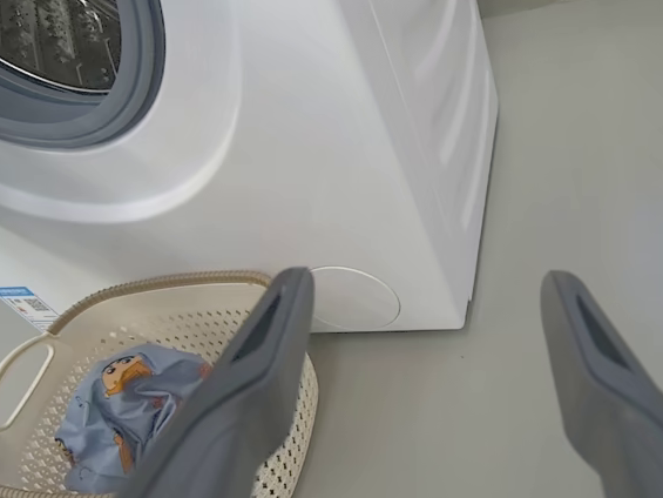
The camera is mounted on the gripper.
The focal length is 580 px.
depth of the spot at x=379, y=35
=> 0.396 metres
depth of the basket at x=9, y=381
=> 0.593 metres
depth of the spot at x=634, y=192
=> 0.603 metres
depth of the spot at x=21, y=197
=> 0.597 metres
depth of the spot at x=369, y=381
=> 0.583 metres
